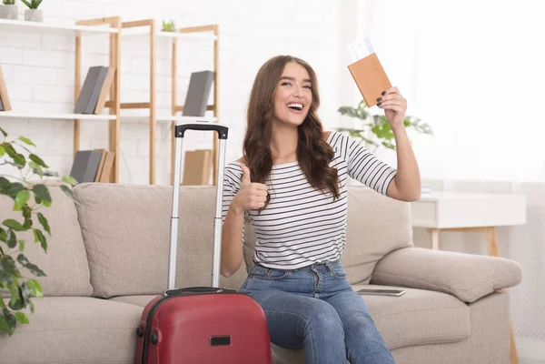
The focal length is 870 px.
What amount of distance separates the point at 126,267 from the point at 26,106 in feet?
6.11

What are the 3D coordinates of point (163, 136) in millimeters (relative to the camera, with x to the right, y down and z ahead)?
(-607, -249, 4812)

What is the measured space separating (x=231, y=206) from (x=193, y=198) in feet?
1.87

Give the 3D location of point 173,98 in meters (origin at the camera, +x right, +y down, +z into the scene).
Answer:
(-0.54, -0.46, 4.78)

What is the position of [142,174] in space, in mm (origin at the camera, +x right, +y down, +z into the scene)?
(-711, -42, 4730)

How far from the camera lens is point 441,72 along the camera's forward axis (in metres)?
4.53

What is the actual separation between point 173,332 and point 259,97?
82 centimetres

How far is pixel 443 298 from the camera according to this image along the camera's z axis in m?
2.89

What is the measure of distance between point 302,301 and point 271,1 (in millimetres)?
3176

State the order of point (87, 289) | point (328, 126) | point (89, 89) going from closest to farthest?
1. point (87, 289)
2. point (89, 89)
3. point (328, 126)

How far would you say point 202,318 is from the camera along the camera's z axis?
214cm

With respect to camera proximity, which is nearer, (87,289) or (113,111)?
(87,289)

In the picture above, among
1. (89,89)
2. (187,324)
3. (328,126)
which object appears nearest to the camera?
(187,324)

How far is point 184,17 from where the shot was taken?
4.84 m

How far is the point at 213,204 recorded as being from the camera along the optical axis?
117 inches

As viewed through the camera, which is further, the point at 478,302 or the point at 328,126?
the point at 328,126

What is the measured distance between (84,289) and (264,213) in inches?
25.9

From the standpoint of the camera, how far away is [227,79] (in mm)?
5012

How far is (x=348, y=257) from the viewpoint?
10.5 ft

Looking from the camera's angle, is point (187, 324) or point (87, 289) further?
point (87, 289)

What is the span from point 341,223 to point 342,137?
290 millimetres

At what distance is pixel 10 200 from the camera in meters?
2.68

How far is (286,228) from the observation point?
8.16 feet
